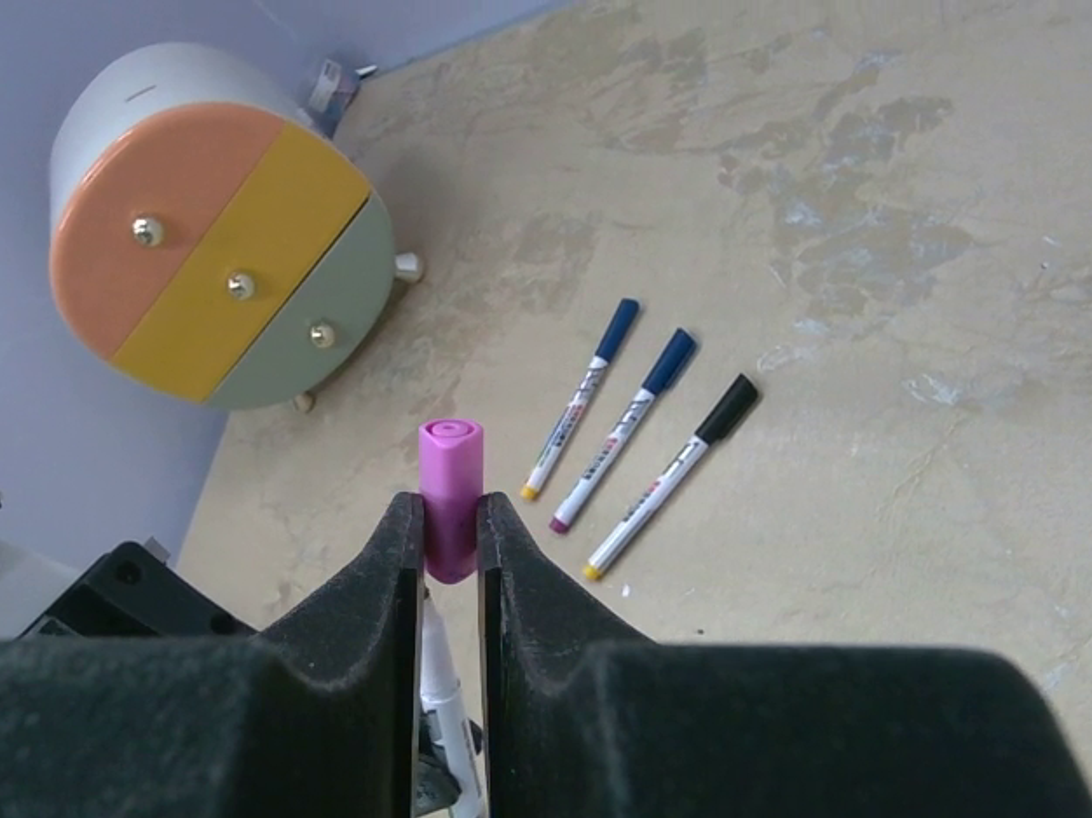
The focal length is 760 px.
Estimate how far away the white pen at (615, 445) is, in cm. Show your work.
True size: about 13.9 cm
Opposite edges: (557, 533), (688, 335)
Size in the image = sqrt((688 - 557)^2 + (533 - 335)^2) = 237 px
Depth = focal length * true size / size in the image = 760 * 13.9 / 237 = 44.6 cm
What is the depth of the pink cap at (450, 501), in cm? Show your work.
True size: about 3.2 cm
Opposite edges: (450, 419), (450, 583)
Size in the image = 583 - 419 = 164 px
Depth = focal length * true size / size in the image = 760 * 3.2 / 164 = 14.8 cm
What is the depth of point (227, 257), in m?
0.531
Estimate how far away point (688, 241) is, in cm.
47.2
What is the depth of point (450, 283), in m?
0.609
